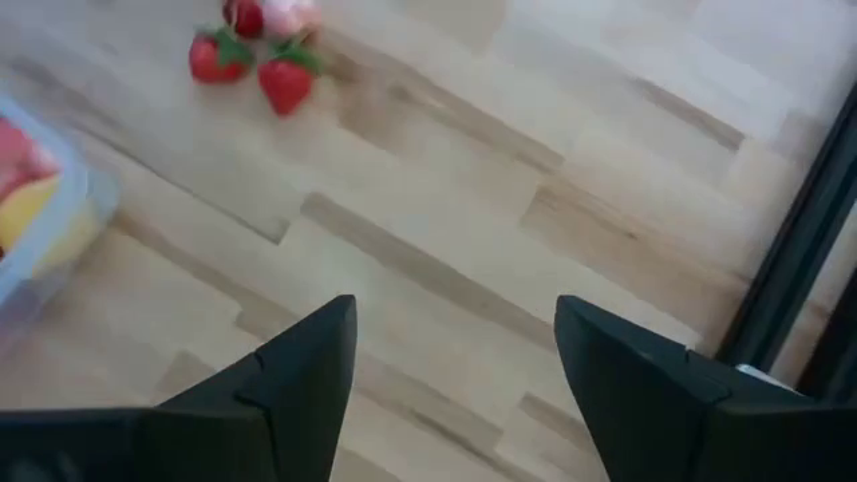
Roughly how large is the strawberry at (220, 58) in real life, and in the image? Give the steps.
Physical size ≈ 3.1 cm
Opposite edges: (220, 30), (220, 82)
Size in the image = 82 − 30 = 52 px
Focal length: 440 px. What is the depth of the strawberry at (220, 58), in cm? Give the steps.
Distance from the camera = focal length × physical size / size in the image = 440 × 3.1 / 52 = 26.2 cm
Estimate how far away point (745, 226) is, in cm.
28.5
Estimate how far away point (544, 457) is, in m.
0.274
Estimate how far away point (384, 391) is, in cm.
27.6
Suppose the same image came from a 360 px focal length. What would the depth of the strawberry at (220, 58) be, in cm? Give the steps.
Distance from the camera = focal length × physical size / size in the image = 360 × 3.1 / 52 = 21.5 cm
